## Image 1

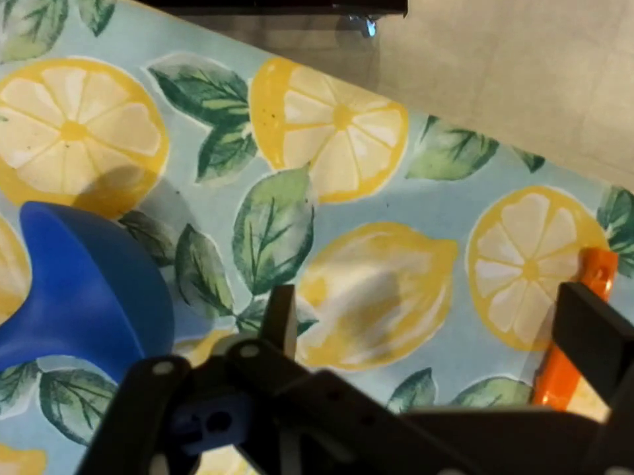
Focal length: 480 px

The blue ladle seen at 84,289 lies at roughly 20.9 centimetres from the camera.
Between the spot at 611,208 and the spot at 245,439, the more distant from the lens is the spot at 611,208.
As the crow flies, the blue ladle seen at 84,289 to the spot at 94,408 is 6.0 centimetres.
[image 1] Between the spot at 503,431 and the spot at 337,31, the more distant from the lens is the spot at 337,31.
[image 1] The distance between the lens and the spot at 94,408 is 22.7 centimetres.
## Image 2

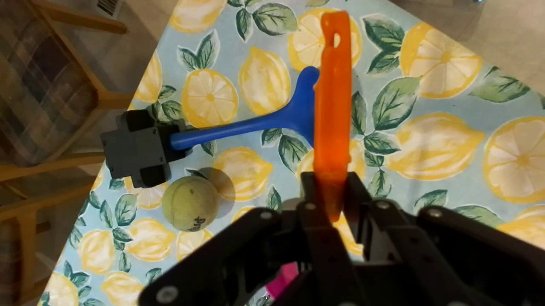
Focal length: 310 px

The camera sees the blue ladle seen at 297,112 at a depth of 33.9 centimetres.
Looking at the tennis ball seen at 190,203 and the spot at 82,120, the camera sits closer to the tennis ball seen at 190,203.
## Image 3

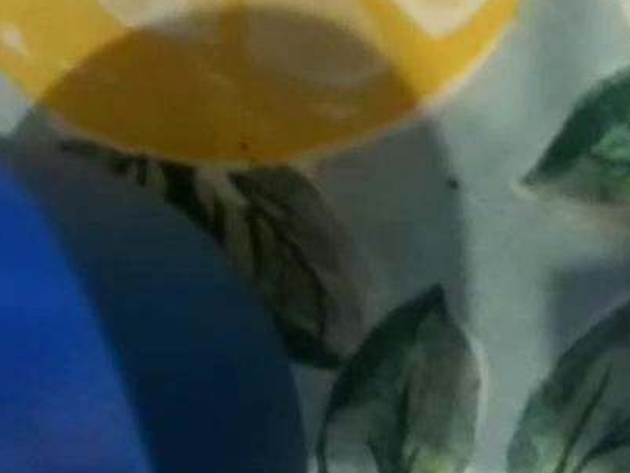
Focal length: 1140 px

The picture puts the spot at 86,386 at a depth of 15.1 centimetres.
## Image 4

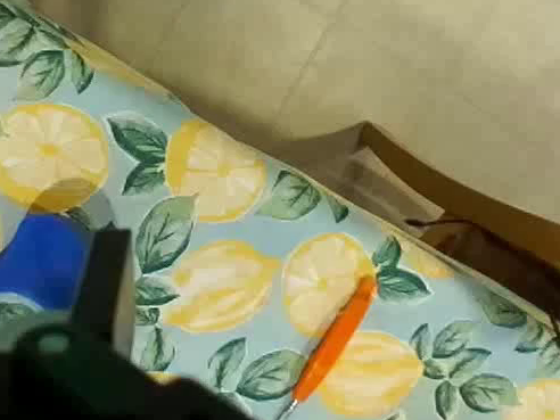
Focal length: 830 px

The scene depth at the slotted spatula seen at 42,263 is 54.1 centimetres.
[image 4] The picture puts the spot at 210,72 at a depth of 132.7 centimetres.
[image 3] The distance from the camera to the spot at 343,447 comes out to 17.2 centimetres.
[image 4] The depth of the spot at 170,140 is 55.7 centimetres.
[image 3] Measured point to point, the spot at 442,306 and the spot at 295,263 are 2.1 centimetres apart.
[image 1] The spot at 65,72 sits 21.8 centimetres from the camera.
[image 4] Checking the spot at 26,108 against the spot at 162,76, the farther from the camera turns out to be the spot at 162,76.
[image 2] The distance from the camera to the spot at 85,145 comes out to 146.8 centimetres.
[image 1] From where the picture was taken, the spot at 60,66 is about 21.8 centimetres away.
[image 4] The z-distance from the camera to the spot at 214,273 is 59.3 centimetres.
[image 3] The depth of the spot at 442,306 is 16.1 centimetres.
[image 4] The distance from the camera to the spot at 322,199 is 60.1 centimetres.
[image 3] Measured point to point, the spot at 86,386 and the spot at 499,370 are 5.5 centimetres apart.
